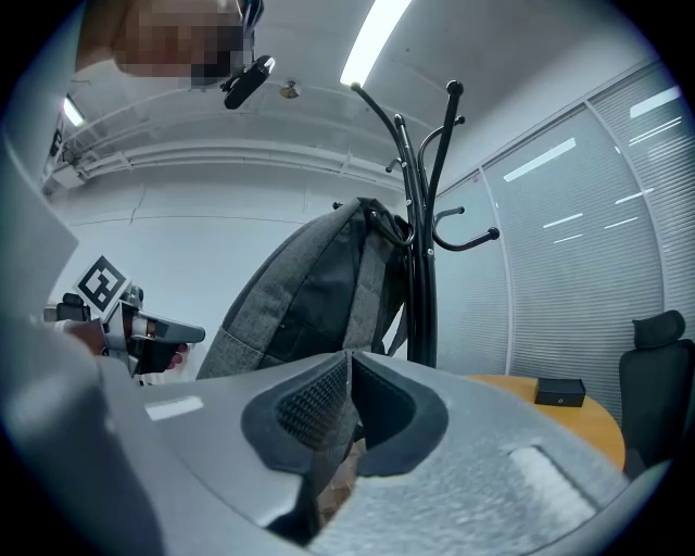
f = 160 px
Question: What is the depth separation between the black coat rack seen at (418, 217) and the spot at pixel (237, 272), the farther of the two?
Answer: Seen from the camera, the spot at pixel (237, 272) lies further off than the black coat rack seen at (418, 217) by about 49.3 in.

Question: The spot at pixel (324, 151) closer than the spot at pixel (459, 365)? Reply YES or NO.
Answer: NO.

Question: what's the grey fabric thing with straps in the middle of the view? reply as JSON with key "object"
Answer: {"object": "backpack"}

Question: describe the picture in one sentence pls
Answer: A fisheye view past gripper jaws in an office, showing a grey backpack hanging on a black coat rack, with glass partitions with blinds, a wooden table and a black chair on the right.

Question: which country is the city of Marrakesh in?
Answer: Morocco

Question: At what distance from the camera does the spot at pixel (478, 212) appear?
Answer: The photo places the spot at pixel (478, 212) at a depth of 45.9 in.

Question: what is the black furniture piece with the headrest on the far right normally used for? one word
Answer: Sitting

